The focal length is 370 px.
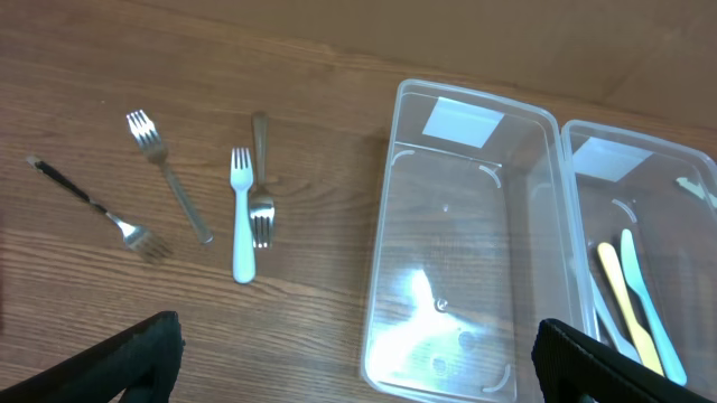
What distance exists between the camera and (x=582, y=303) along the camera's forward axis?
308 millimetres

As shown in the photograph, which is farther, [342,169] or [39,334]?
[342,169]

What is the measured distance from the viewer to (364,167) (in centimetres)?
45.9

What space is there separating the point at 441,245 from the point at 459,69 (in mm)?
305

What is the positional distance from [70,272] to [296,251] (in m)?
0.215

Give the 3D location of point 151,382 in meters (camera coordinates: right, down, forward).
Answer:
(-0.048, 0.041, 0.083)

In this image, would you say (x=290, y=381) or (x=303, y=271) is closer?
(x=290, y=381)

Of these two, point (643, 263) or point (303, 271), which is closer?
point (303, 271)

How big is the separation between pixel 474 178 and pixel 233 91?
13.39 inches

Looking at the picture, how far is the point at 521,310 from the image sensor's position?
1.309 ft

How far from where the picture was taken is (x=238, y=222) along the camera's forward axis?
0.390 m

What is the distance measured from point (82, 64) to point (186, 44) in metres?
0.131

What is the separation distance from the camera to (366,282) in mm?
387

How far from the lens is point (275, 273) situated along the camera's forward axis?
37.6cm

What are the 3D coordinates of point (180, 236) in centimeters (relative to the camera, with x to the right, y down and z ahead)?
(-18.7, 3.6, 37.9)

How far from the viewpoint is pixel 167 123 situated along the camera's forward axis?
44.4 cm

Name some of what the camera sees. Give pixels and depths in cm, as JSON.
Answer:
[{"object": "metal fork", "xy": [168, 174], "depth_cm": 41.0}, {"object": "white plastic fork", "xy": [242, 218], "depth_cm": 39.2}, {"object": "black-handled fork", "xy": [96, 207], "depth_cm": 37.7}]

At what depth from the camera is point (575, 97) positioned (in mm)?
587
